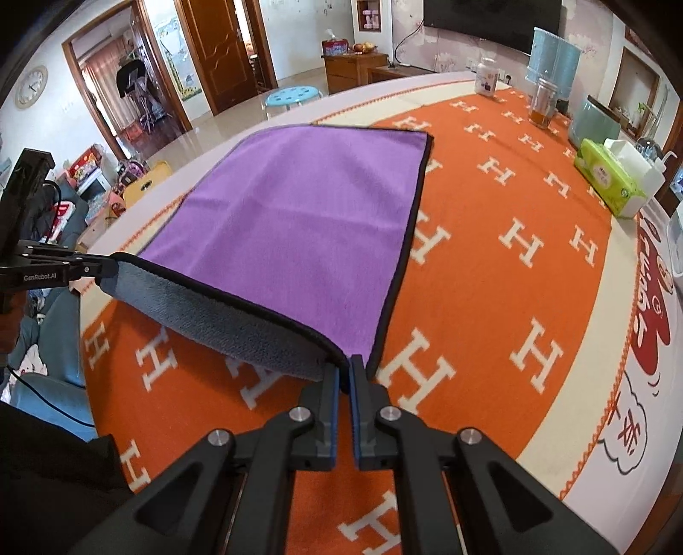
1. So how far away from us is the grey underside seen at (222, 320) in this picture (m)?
0.142
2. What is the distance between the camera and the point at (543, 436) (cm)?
13.3
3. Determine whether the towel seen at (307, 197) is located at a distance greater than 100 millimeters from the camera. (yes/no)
yes
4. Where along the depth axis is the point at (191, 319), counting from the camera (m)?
0.150
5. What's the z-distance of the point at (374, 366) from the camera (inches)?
6.7
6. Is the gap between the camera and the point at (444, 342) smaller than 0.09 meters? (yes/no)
no
